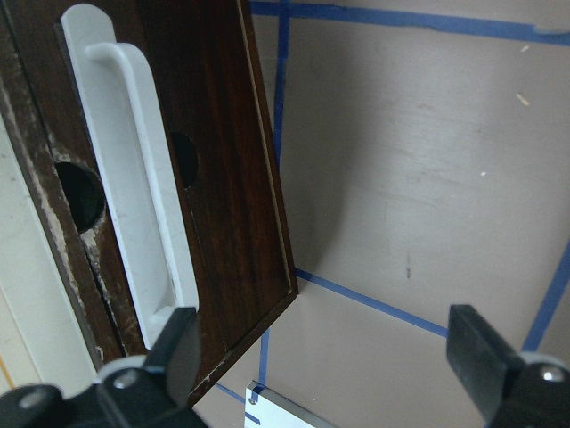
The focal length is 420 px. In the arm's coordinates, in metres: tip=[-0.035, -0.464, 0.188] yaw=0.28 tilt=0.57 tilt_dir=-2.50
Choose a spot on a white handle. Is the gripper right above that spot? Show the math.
White handle: pixel (111, 70)
Where the gripper would land: (444, 177)
Gap right in the picture ≈ -0.141 m
Gap up in the picture ≈ 0.083 m
Picture right, in the arm's axes = (cos(yaw), sin(yaw)) = (cos(0.28), sin(0.28)) = (0.961, 0.276)
Picture up, in the arm's axes = (-sin(yaw), cos(yaw)) = (-0.276, 0.961)
Move = gap right × picture right + gap up × picture up = -0.141 × (0.961, 0.276) + 0.083 × (-0.276, 0.961) = (-0.158, 0.041) m
Goal = tip + move = (-0.035, -0.464) + (-0.158, 0.041) = (-0.193, -0.423) m
Distance to move = √((-0.158)² + 0.041²) = 0.163 m
Lined up (within 0.02 m)? 0.163 ≥ 0.02, so no
